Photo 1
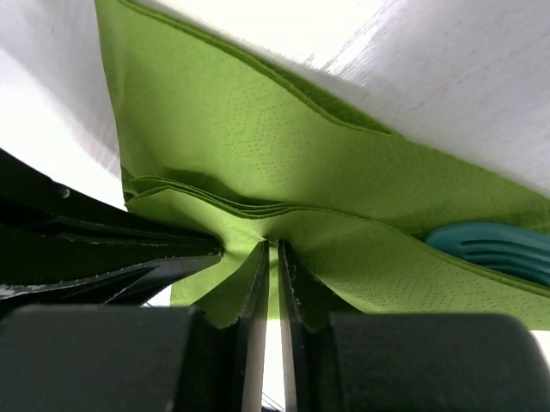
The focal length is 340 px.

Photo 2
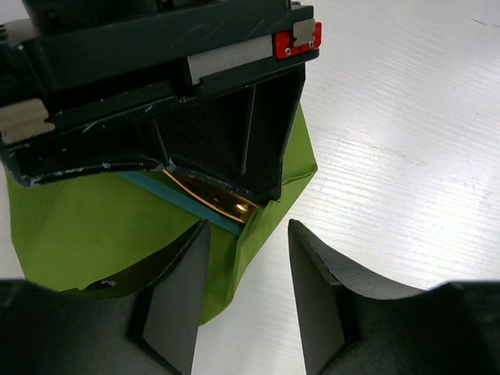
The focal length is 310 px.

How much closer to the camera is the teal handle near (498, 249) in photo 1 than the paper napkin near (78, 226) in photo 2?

10.3cm

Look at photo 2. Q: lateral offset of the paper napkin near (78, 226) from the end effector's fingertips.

11.2cm left

